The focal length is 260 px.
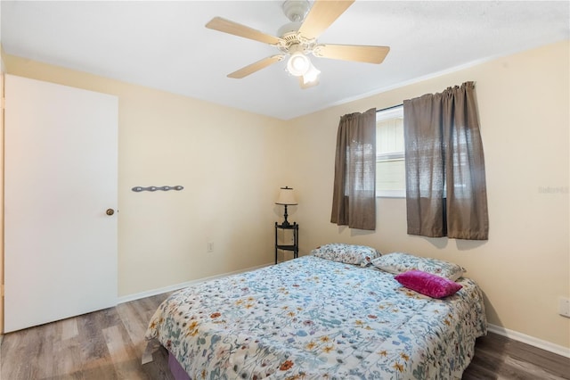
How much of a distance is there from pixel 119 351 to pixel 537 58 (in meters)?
3.87

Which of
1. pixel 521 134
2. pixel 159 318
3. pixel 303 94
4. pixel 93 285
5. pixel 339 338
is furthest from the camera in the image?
pixel 303 94

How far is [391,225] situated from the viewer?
2.86 m

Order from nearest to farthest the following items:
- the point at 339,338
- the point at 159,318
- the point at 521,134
the point at 339,338 → the point at 159,318 → the point at 521,134

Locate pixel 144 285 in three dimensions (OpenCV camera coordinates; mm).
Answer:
(-1562, 1066, 2898)

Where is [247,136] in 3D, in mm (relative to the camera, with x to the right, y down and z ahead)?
(-548, -767, 3768)

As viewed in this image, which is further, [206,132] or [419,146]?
[206,132]

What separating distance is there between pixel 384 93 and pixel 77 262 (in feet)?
11.7

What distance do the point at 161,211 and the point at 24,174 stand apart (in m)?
1.19

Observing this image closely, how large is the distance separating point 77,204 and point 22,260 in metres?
0.58

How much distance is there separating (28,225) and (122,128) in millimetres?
1182

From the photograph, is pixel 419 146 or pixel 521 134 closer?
pixel 521 134

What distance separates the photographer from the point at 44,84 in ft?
7.45

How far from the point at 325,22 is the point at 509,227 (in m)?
2.16

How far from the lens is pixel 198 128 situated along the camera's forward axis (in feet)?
10.8

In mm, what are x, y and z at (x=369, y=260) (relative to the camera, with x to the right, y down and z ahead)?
(847, 712, 2619)

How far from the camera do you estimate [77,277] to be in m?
2.41

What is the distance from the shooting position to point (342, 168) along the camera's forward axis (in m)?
3.24

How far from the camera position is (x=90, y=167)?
2.47 metres

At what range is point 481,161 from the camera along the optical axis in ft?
7.35

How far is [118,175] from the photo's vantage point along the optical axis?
8.96 ft

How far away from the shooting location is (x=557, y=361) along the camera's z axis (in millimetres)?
1829

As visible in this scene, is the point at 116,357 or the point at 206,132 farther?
the point at 206,132
